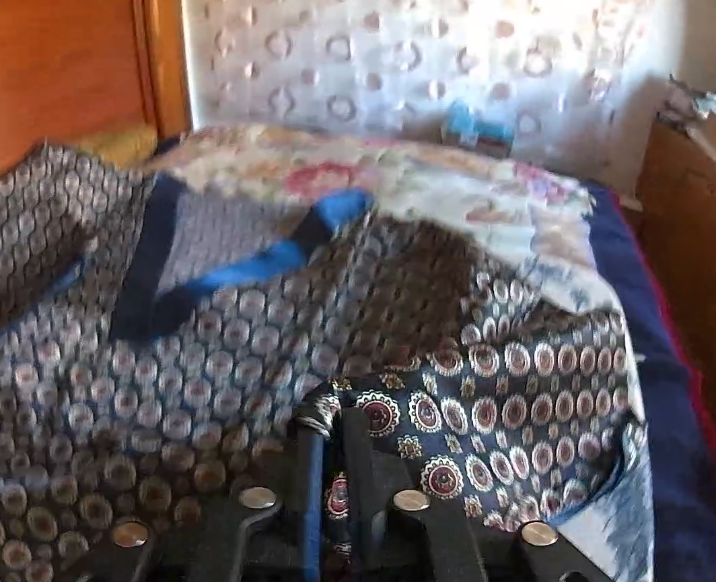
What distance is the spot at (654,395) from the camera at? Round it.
about 53 centimeters
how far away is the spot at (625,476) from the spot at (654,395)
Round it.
about 51 centimeters
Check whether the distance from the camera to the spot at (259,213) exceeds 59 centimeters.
no
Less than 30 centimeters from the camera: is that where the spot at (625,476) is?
yes
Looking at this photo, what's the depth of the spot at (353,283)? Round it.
about 28 centimeters
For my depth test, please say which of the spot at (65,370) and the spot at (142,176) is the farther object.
the spot at (142,176)
